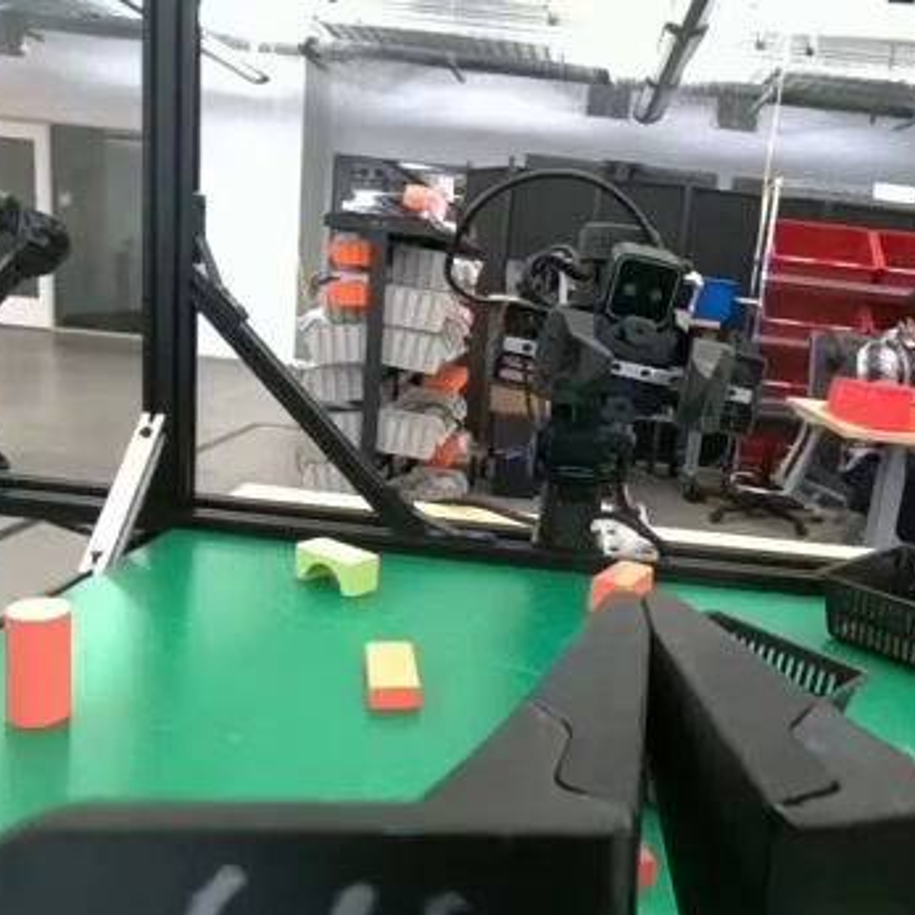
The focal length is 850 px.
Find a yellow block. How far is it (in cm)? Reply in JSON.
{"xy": [325, 555], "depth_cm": 65.7}
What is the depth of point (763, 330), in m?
4.520
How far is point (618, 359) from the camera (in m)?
0.579
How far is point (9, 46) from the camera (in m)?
4.485
